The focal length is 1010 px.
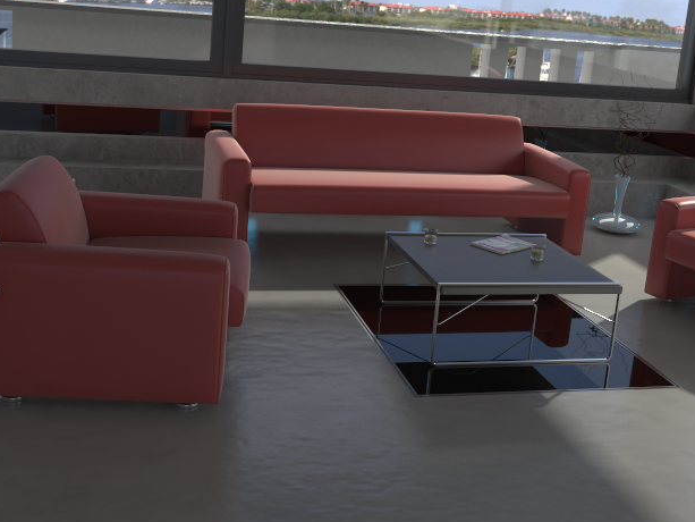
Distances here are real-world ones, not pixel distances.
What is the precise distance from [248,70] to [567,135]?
2.83m

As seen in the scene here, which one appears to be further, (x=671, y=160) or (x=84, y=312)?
(x=671, y=160)

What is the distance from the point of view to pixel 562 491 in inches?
156

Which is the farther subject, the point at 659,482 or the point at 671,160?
the point at 671,160

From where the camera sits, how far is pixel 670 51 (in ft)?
29.0

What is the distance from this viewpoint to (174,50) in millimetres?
7777

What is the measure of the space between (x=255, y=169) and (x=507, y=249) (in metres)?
2.03

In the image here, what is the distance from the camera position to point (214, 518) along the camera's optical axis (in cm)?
360

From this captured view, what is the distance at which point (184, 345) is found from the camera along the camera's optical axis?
4267 millimetres

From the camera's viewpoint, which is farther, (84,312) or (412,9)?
(412,9)

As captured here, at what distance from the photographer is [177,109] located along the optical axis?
7.78 meters

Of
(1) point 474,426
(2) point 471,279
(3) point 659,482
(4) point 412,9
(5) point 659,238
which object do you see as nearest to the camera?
(3) point 659,482

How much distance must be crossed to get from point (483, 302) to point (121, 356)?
255cm

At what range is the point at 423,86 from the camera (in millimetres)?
8288

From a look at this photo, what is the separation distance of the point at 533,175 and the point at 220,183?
8.12 feet

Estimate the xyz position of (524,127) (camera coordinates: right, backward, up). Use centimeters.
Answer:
(152, -853, 114)

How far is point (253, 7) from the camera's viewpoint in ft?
25.7

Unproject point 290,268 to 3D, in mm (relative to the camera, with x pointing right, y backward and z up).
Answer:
(-361, -6459, -45)

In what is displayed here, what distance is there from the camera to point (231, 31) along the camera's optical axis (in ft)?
25.5

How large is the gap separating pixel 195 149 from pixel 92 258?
12.6 ft

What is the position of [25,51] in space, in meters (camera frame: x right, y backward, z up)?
(-2.40, -7.47, 1.56)

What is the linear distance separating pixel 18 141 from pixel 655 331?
477cm

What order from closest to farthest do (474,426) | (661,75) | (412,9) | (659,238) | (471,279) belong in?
(474,426)
(471,279)
(659,238)
(412,9)
(661,75)
